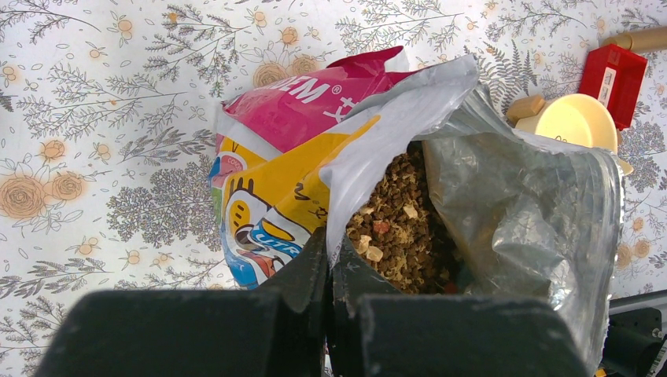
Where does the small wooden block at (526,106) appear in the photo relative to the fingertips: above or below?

Above.

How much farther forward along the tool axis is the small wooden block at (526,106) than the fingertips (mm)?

266 millimetres.

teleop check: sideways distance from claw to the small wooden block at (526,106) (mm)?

Right by 238 millimetres.

